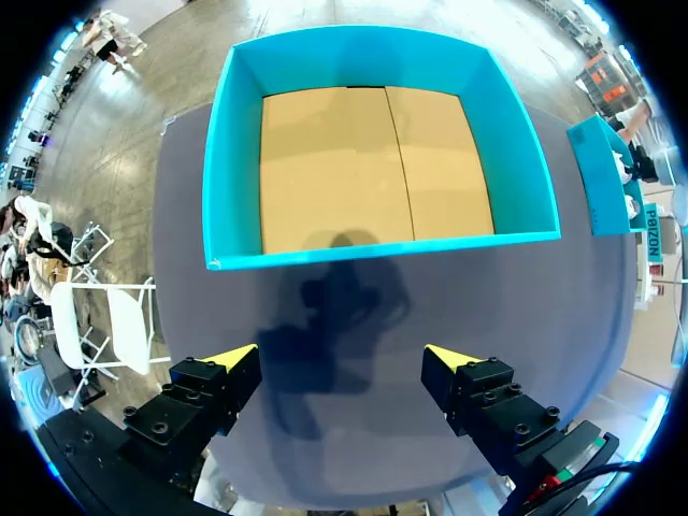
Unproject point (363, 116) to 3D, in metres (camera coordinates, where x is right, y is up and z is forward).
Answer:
(0.034, 0.230, 0.304)

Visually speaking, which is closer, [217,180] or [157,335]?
[217,180]

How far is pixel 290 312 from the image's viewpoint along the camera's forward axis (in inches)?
12.25

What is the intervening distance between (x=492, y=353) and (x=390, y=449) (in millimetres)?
260

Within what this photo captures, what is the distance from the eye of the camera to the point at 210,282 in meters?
0.310

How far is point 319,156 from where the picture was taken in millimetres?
305

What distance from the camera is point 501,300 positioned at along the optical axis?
0.311 meters

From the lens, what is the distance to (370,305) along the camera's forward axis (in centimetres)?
31.1

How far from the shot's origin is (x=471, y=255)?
31.0cm

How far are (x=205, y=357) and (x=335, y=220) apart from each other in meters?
0.312

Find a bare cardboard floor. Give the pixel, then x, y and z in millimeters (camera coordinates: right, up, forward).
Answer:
(376,161), at (50, 148, 306)

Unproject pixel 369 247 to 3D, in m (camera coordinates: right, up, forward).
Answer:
(0.020, 0.012, 0.170)

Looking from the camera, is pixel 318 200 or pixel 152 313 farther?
pixel 152 313

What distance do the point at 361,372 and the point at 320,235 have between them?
0.209m

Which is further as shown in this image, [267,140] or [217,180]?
[267,140]

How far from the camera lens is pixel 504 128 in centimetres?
21.8

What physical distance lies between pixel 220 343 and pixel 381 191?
1.111 feet

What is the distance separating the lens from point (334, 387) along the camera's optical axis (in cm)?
31.3
